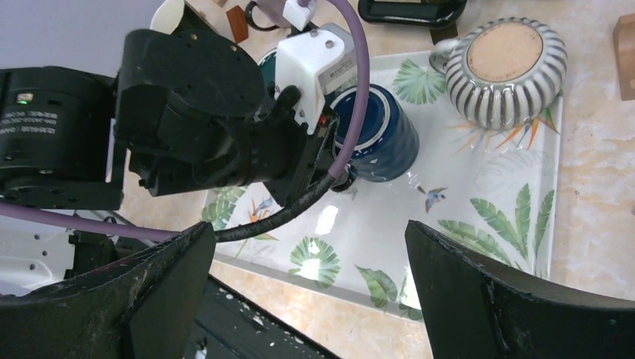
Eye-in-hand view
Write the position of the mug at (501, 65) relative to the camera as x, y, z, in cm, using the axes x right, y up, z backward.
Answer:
(16.1, 10.2, -28.1)
